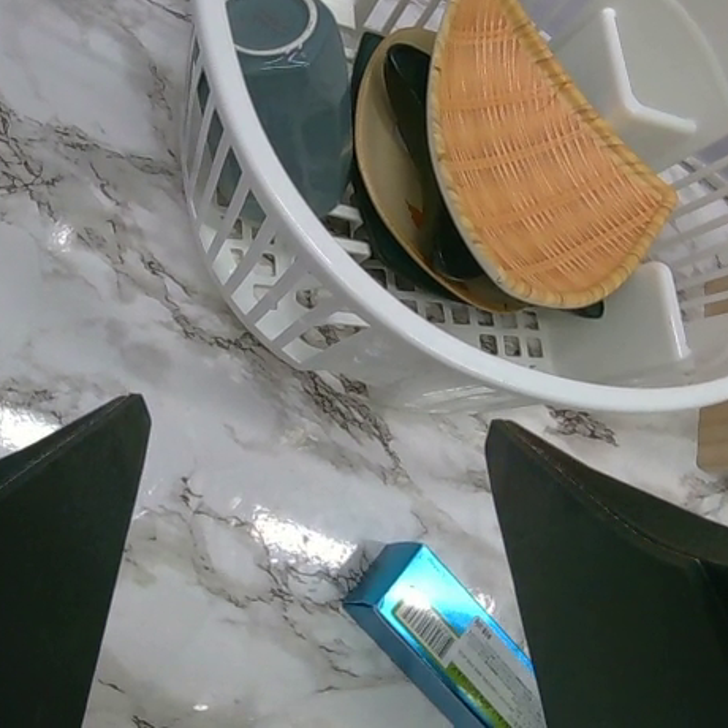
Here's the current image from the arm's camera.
If a person described the grey-blue cup located at <287, 35> as being to the left of the orange woven wedge located at <561, 212> here, did they make an error?
=> No
If a person described the grey-blue cup located at <287, 35> as being to the left of the orange woven wedge located at <561, 212> here, did they get it right?
=> Yes
If the photo were rotated 90 degrees clockwise, which would be further right: the grey-blue cup located at <287, 35> or the orange woven wedge located at <561, 212>?
=> The grey-blue cup
